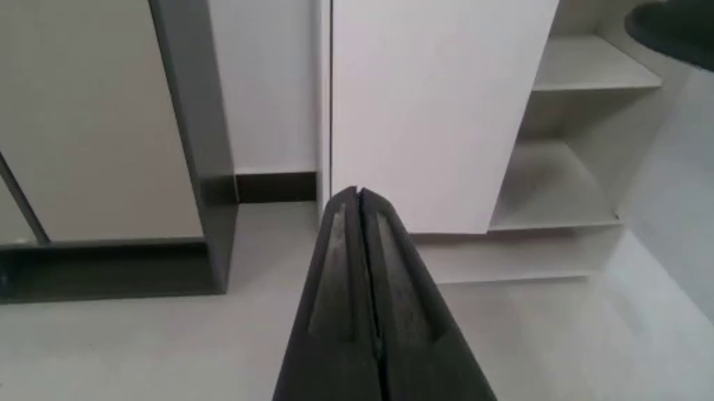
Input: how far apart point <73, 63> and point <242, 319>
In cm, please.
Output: ~43.8 centimeters
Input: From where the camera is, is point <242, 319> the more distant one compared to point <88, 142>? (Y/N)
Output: Y
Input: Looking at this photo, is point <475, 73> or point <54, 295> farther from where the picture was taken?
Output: It would be point <54, 295>.
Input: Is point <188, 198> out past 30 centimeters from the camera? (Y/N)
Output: Y
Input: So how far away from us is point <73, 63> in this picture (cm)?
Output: Looks like 48.9 centimeters.
